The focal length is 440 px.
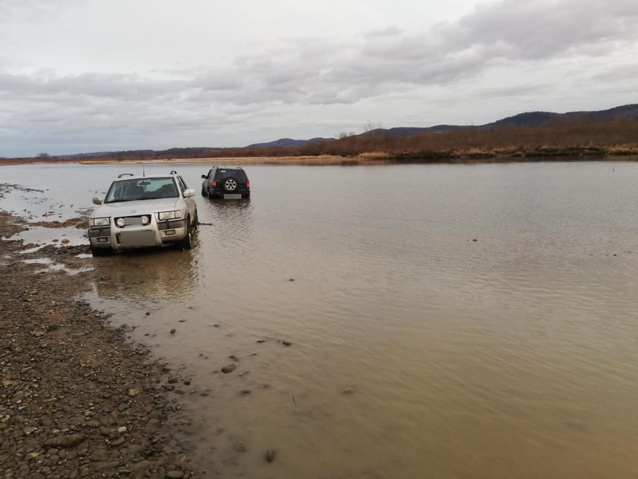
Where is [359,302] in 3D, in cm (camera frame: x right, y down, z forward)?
(64, 101, 699)

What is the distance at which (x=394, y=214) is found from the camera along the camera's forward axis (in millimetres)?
16859

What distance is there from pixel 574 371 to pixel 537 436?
144cm

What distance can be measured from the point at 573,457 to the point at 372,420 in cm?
158

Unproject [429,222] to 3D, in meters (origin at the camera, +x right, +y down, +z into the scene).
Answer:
(3.74, -0.57, 14.80)

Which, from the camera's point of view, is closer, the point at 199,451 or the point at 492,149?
the point at 199,451

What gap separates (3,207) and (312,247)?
66.5 feet

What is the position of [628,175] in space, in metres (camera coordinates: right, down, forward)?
(21.05, -4.34, 29.91)

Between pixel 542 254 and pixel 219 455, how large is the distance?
878 centimetres

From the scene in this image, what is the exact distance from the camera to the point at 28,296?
7324 mm

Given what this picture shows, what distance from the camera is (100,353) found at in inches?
206

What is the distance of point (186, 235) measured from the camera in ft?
35.3

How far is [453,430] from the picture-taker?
3.76m

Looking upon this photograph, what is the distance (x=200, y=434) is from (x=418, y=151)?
78054 millimetres

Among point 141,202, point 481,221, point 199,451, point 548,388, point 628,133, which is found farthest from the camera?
point 628,133

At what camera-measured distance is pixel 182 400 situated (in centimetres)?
425

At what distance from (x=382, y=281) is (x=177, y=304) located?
360 cm

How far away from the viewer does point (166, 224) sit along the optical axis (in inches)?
399

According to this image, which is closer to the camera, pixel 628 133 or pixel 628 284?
pixel 628 284

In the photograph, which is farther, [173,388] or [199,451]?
[173,388]

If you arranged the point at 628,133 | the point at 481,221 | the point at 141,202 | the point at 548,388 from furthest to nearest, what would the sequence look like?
the point at 628,133
the point at 481,221
the point at 141,202
the point at 548,388

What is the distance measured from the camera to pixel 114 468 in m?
3.25

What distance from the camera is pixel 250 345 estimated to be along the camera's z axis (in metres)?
5.50
